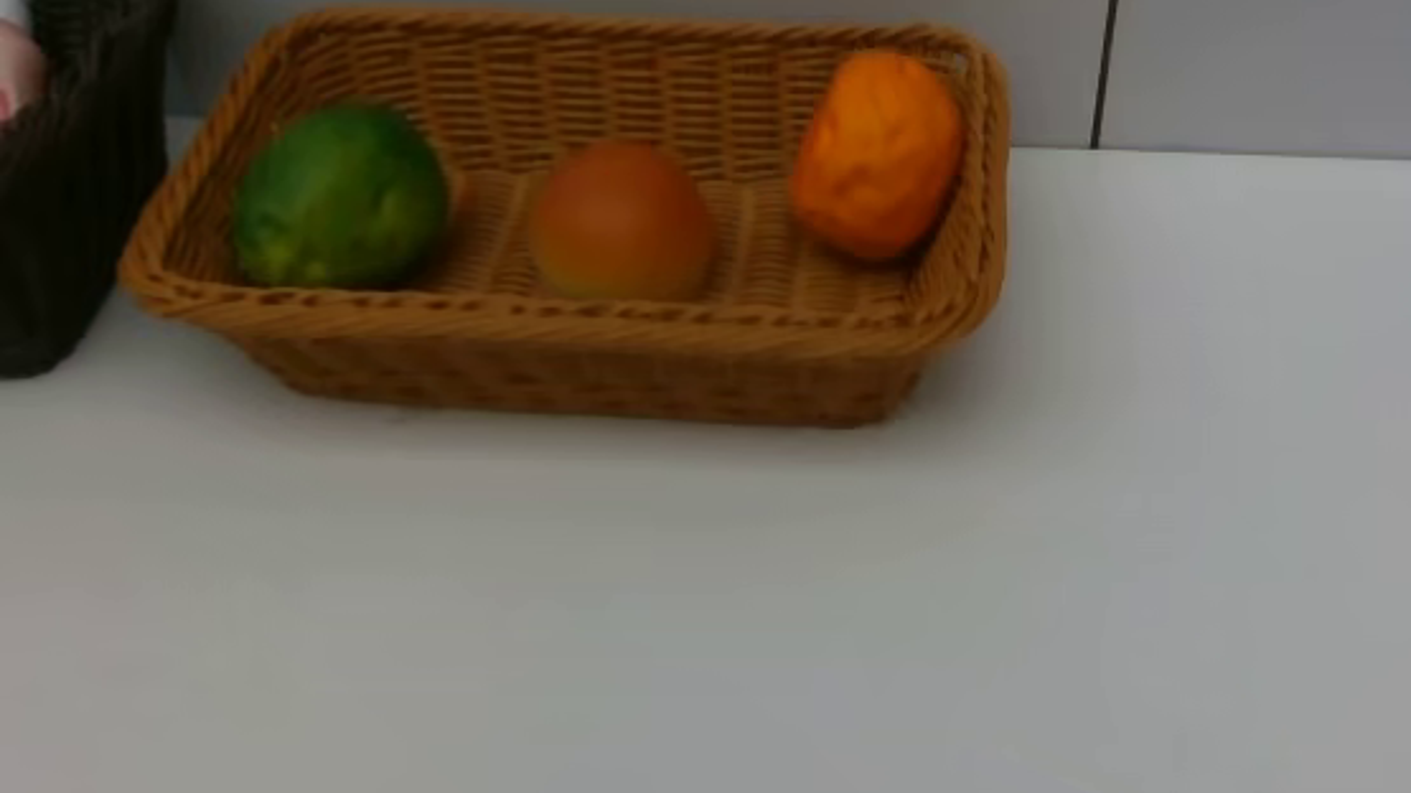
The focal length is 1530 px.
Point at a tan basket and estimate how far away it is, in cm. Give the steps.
Pixel: (804, 336)
Edges: (150, 201), (1004, 230)
Apparent size = √((1004 - 150)² + (230 - 201)²) = 854 px
Real size ≈ 30.1 cm
Distance from the camera = focal length · real size / apparent size = 1530 · 30.1 / 854 = 53.9 cm
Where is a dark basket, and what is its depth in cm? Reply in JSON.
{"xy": [82, 153], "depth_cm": 56.2}
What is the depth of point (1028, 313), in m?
0.61
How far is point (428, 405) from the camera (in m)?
0.57
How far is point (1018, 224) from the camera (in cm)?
65.0
